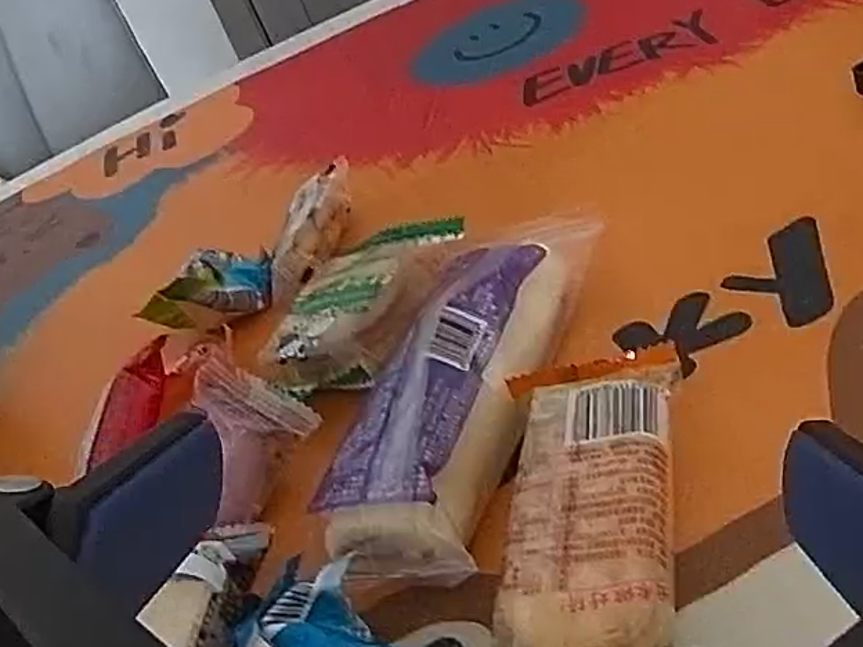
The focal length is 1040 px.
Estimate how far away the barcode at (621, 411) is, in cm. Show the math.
True span ≈ 2.5 cm
Endpoints: (567, 415), (665, 409)
Span in the image = √((665 − 567)² + (415 − 409)²) = 98 px
Depth = focal length × true span / span in the image = 1040 × 2.5 / 98 = 26.5 cm
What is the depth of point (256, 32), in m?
2.017
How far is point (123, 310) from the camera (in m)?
0.427
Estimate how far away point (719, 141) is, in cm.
38.0
